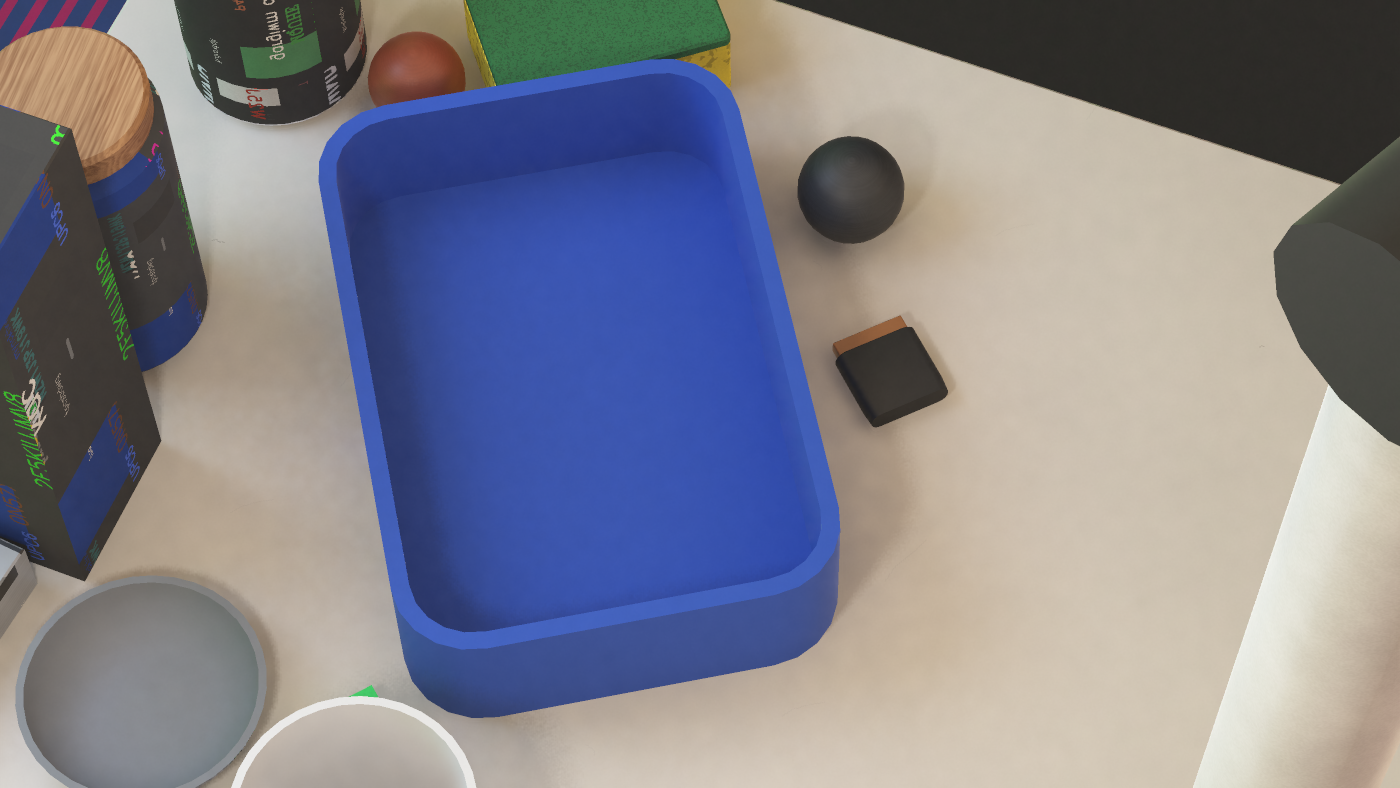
Query: Camera-to-spot at [128, 398] range? I need it in m.
Result: 1.38
Query: Camera-to-bin @ [578, 389] range? I need it in m.
Result: 1.44
Query: Quick sanity check: the spot at [1089, 394] more than 0.73 m out from the camera? Reply YES or NO.
Result: YES
Query: How far is the ball @ [850, 189] from me, looking through this camera? I need it in m.
Result: 1.44
Query: Of the bowl @ [141, 686] and the spot at [953, 43], which has the smaller depth?
Result: bowl @ [141, 686]
Query: I want to know how far the spot at [41, 436] is from the camera. I need it in m.
Result: 1.31
Query: I want to know how far the plug @ [889, 371] is from the camera. I need it in m.
Result: 1.43
